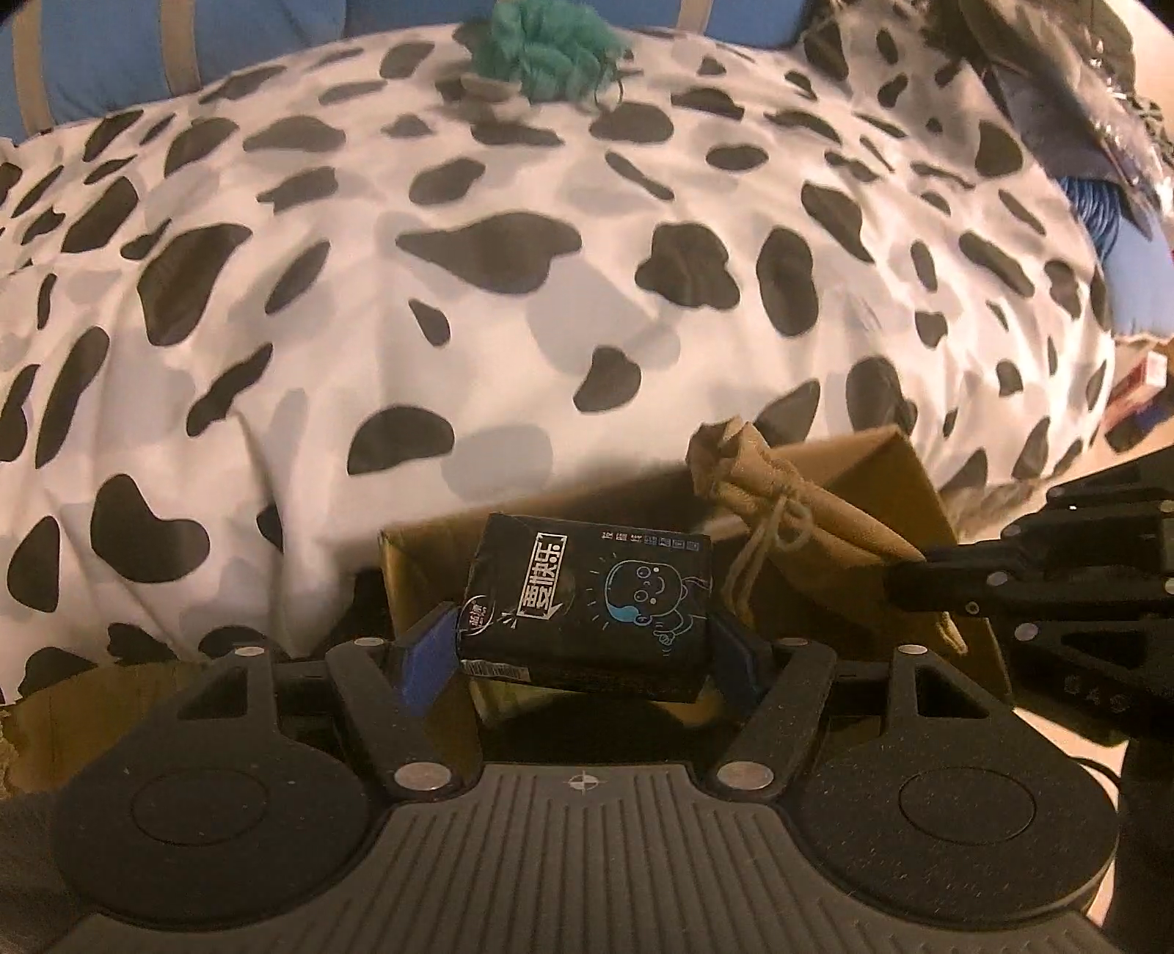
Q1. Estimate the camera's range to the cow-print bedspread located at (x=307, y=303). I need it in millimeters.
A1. About 240 mm

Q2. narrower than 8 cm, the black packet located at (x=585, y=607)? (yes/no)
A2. Yes

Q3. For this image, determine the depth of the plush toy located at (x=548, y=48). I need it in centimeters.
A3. About 33 cm

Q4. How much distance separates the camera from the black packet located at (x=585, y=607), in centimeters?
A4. About 14 cm

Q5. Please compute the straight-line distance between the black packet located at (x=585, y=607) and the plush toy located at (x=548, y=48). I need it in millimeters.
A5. About 431 mm

